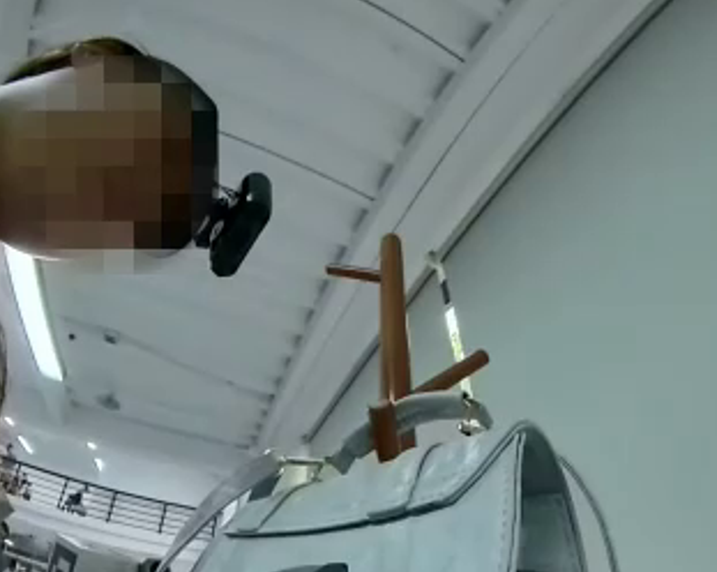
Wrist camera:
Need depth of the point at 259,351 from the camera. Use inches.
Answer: Around 91.1 in
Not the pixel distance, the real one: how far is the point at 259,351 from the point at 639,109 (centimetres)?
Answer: Around 227.7 cm
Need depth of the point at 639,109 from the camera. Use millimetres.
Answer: Around 751 mm
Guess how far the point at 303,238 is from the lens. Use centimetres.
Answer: Around 182.7 cm
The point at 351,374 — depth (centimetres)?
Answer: Around 190.0 cm
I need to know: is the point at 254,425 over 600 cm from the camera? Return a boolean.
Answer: False
